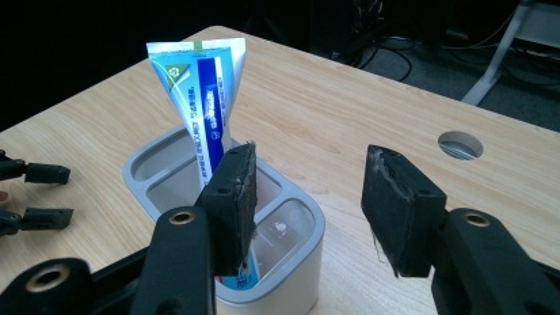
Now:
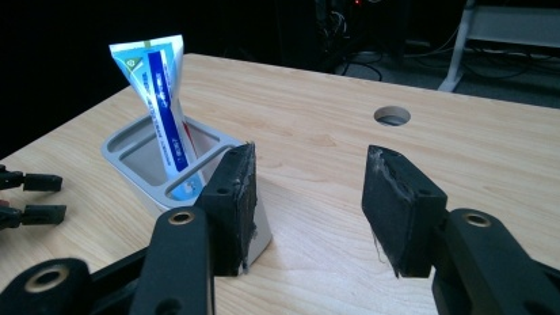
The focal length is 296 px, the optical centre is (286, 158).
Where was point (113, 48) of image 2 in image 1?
[151, 48]
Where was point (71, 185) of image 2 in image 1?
[79, 177]
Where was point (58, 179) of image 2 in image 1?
[66, 171]
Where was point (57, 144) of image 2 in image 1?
[66, 121]
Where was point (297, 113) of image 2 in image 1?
[346, 123]
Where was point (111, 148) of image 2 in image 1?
[135, 170]
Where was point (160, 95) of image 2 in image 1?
[210, 122]
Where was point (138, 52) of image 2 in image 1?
[185, 57]
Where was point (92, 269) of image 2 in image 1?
hidden
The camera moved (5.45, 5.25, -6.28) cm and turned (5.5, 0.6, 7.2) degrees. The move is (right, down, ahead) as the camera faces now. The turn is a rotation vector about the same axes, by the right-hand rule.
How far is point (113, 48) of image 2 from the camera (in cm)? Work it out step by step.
Same point in image 1: (151, 48)
Lens distortion: small
With the camera's turn undone = (151, 48) rotated by (-5.5, -0.6, -7.2) degrees = (140, 96)
Disparity in y = 96 - 48 = 48 px
Pixels from centre = 96 - 158 = -62 px
Depth = (focal length × move down - pixels from centre × move ahead) / disparity = (296 × 5.25 - (-62) × (-6.28)) / 48 = (1554 - 389.36) / 48 = 1164.64 / 48 = 24.3 cm
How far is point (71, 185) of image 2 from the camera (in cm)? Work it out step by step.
Same point in image 1: (79, 177)
Lens distortion: small
With the camera's turn undone = (79, 177) rotated by (-5.5, -0.6, -7.2) degrees = (77, 233)
Disparity in y = 233 - 185 = 48 px
Pixels from centre = 233 - 158 = 75 px
Depth = (focal length × move down - pixels from centre × move ahead) / disparity = (296 × 5.25 - 75 × (-6.28)) / 48 = (1554 - (-471)) / 48 = 2025 / 48 = 42.2 cm
